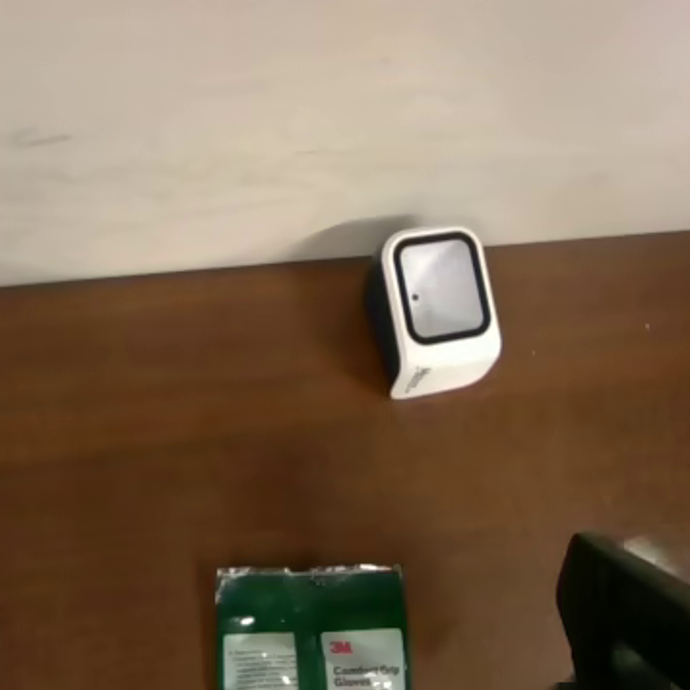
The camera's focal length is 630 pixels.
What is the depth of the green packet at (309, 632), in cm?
46.2
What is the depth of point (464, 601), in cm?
47.9
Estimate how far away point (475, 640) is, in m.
0.47
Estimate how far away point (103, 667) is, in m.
0.43
